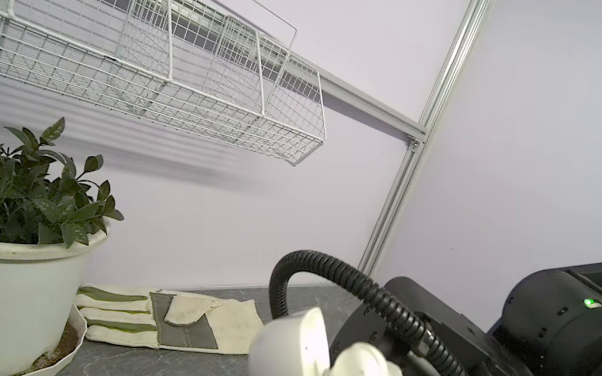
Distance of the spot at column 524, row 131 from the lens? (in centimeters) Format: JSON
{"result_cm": 76.5}
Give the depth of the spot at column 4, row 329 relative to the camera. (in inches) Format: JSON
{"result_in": 15.0}
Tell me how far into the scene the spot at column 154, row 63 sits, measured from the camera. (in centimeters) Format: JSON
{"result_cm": 53.2}
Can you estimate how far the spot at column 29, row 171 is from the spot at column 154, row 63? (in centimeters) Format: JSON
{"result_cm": 19.6}
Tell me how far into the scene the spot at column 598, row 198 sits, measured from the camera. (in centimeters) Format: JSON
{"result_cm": 64.3}
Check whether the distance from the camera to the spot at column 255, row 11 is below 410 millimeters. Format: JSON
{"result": false}
